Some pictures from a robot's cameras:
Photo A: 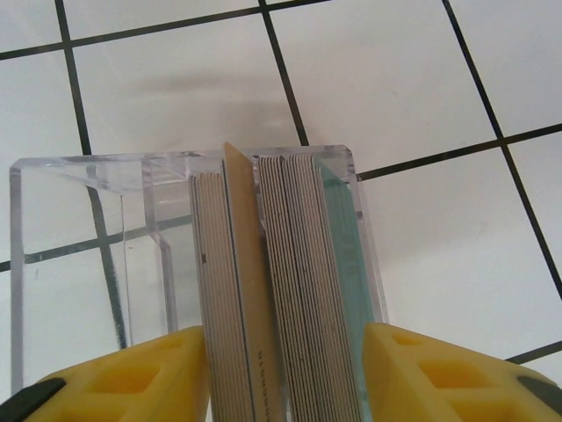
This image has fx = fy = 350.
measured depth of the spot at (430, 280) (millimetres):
160
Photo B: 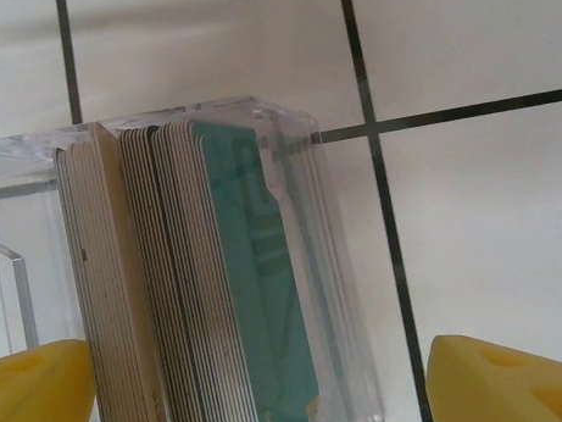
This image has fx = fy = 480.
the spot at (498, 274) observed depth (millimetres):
162
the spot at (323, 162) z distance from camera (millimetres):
163
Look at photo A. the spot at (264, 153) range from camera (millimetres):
164
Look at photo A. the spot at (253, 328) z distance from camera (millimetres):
84
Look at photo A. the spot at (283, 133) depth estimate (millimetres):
168
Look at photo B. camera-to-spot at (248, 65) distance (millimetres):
163
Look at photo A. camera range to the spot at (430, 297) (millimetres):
159
